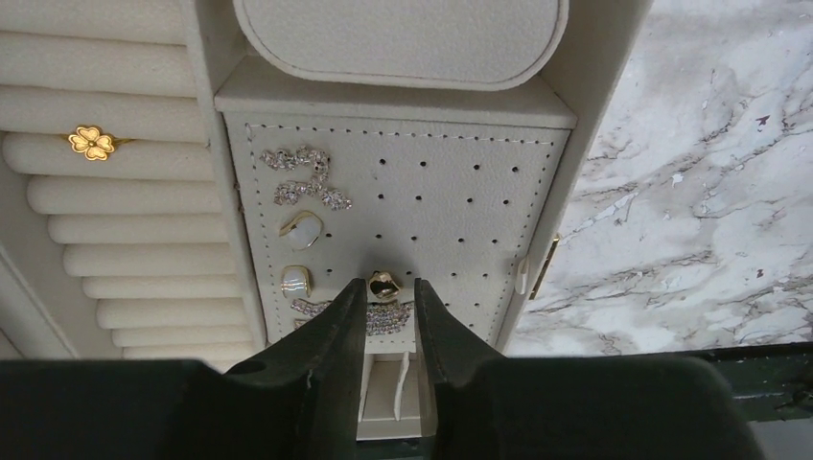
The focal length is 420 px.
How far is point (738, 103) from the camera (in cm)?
20.5
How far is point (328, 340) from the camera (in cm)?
8.8
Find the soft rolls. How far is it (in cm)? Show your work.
Position in the image: (114, 200)
Endpoints: (123, 180), (123, 214)
Size in pixels = 214 - 180 = 34 px
True size ≈ 1.1 cm
Distance = focal length · true size / size in pixels = 420 · 1.1 / 34 = 13.6 cm
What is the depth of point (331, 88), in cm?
10.8
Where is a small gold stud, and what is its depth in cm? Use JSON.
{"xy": [384, 285], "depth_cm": 15.0}
